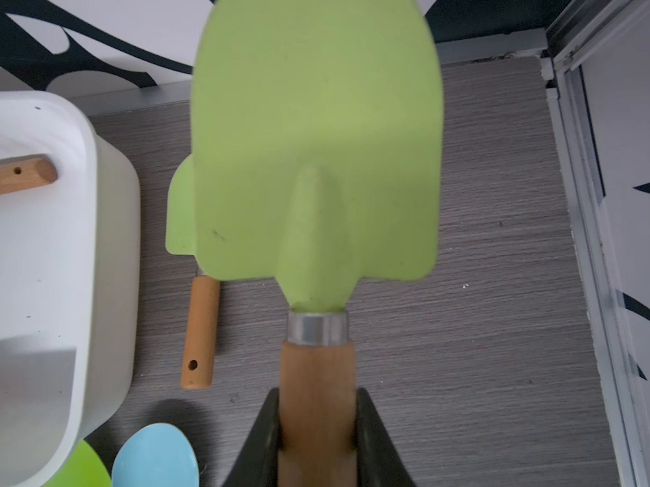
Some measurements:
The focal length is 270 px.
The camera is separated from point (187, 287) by 10 in.
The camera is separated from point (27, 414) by 9 in.
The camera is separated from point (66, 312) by 9 in.
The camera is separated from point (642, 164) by 9 in.
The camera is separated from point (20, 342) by 9 in.
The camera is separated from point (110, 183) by 8 in.
